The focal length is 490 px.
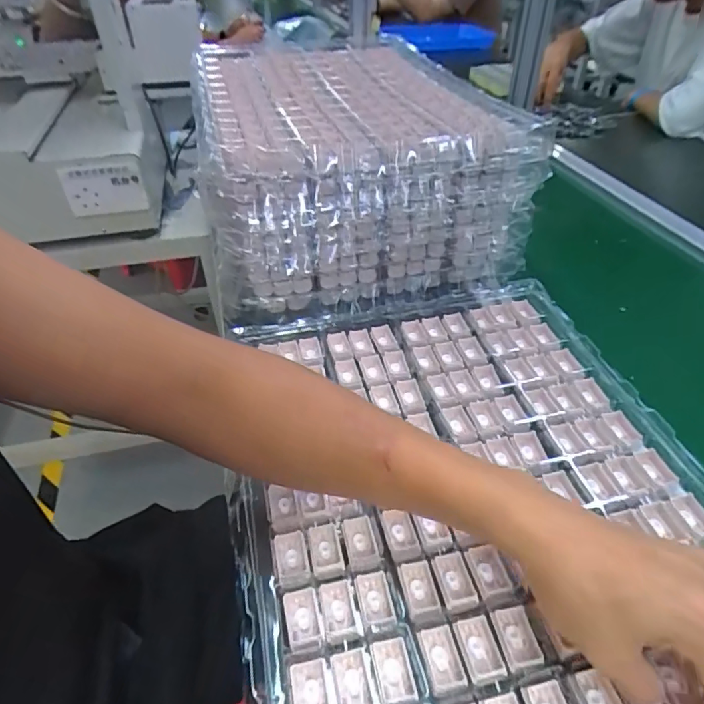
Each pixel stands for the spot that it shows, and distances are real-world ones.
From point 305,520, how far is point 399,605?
0.09 meters

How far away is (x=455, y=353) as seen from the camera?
0.51 meters

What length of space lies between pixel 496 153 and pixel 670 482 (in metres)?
0.35

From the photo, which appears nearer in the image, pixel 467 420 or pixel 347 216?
pixel 467 420

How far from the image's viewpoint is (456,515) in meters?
0.28

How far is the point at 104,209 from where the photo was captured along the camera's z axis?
32.28 inches

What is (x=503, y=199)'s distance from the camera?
1.775 feet

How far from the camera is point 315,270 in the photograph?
534mm

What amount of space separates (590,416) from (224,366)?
0.32 metres

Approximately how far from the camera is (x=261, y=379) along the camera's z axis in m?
0.30

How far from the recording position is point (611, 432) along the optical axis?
0.42 meters

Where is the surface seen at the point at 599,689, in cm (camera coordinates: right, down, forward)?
(14.5, 19.7, 28.9)

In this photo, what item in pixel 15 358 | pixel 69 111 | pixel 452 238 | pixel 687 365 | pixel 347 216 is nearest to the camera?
pixel 15 358

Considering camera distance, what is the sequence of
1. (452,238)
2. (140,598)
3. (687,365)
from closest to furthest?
(140,598), (452,238), (687,365)

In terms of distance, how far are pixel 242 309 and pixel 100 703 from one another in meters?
0.35

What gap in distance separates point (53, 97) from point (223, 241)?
0.80 metres

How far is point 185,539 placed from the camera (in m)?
0.48

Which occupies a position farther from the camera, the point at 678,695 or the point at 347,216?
the point at 347,216

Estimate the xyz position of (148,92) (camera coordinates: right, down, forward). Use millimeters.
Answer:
(-393, -502, 953)

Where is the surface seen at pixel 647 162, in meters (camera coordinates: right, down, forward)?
(0.618, -0.397, 1.031)

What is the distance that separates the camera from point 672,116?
3.318 ft

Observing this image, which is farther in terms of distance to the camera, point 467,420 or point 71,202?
point 71,202

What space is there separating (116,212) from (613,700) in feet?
2.88
